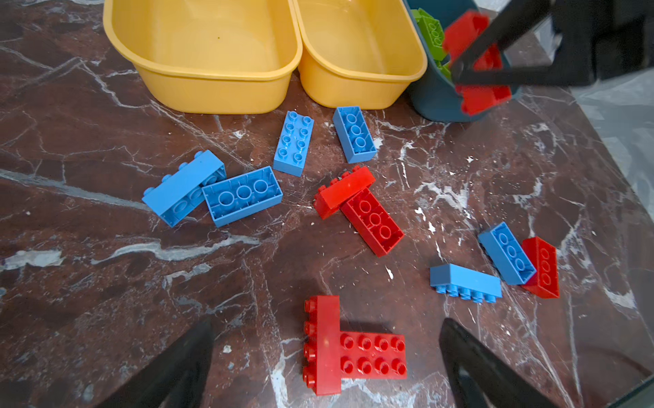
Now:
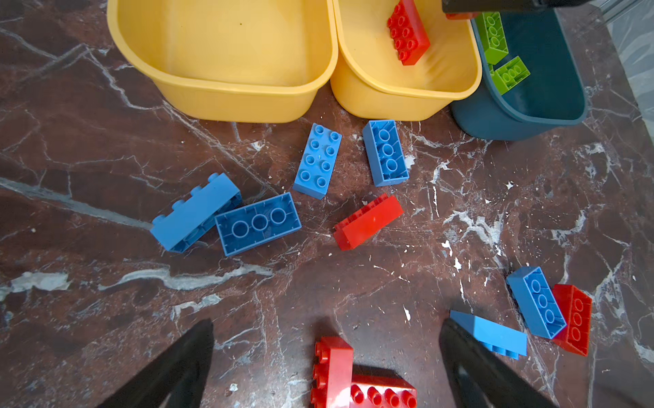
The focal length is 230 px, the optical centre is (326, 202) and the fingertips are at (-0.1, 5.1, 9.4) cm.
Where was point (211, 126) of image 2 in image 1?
[195, 119]
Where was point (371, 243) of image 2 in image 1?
[350, 212]
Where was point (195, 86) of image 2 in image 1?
[179, 73]
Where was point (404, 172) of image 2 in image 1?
[373, 148]
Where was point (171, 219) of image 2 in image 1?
[160, 190]
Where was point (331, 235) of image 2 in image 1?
[312, 207]
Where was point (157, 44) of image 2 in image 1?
[146, 42]
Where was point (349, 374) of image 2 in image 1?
[337, 320]
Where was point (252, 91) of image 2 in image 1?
[231, 76]
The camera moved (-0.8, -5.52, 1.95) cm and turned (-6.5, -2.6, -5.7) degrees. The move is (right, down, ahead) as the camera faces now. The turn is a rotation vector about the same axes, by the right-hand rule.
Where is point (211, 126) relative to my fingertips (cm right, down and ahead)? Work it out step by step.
Match in image 1: (195, 119)
Lens distortion: small
With the camera's turn undone = (195, 119) rotated by (6.5, 2.6, 5.7) degrees = (212, 78)
Disparity in y = 78 - 126 = -48 px
Pixels from centre = 78 - 202 = -124 px
Depth = (focal length * move down - pixels from centre * move ahead) / disparity = (230 * (-5.52) - (-124) * 1.95) / (-48) = (-1269.6 - (-241.8)) / (-48) = -1027.8 / (-48) = 21.4 cm
Right of the camera: about -10.7 cm
Down from the camera: about -6.7 cm
Offset = (right, down, depth) - fingertips = (-10.7, -6.7, 21.4) - (-0.1, 5.1, 9.4) = (-10.6, -11.8, 12.0) cm
If I closed now, would that point be between the fingertips? no
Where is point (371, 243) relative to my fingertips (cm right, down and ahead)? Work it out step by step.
Match in image 1: (350, 212)
Lens distortion: small
With the camera's turn undone = (350, 212) rotated by (6.5, 2.6, 5.7) degrees = (361, 189)
Disparity in y = 189 - 243 = -54 px
Pixels from centre = 189 - 202 = -13 px
Depth = (focal length * move down - pixels from centre * move ahead) / disparity = (230 * (-5.52) - (-13) * 1.95) / (-54) = (-1269.6 - (-25.35)) / (-54) = -1244.25 / (-54) = 23.0 cm
Right of the camera: about 4.6 cm
Down from the camera: about 3.8 cm
Offset = (right, down, depth) - fingertips = (4.6, 3.8, 23.0) - (-0.1, 5.1, 9.4) = (4.7, -1.3, 13.6) cm
If I closed now, would that point be between the fingertips? no
